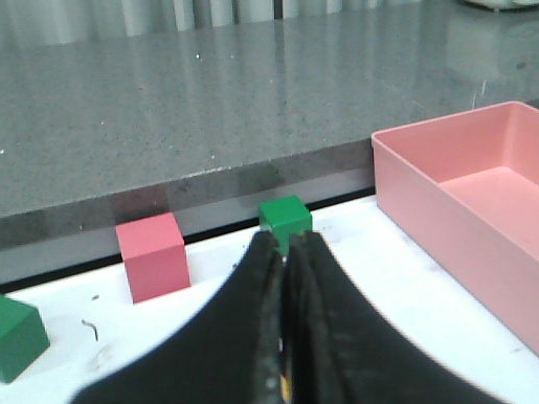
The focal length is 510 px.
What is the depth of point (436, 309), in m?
0.505
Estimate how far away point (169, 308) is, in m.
0.521
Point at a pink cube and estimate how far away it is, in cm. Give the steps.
Location: (151, 242)
Edges: (145, 219), (164, 293)
Size in the image = √((164 − 145)² + (293 − 219)²) = 76 px
True size ≈ 8.0 cm
Depth = focal length × true size / size in the image = 510 × 8.0 / 76 = 53.7 cm
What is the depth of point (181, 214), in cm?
58.7
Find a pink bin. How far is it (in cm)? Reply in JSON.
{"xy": [512, 195], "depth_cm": 68.1}
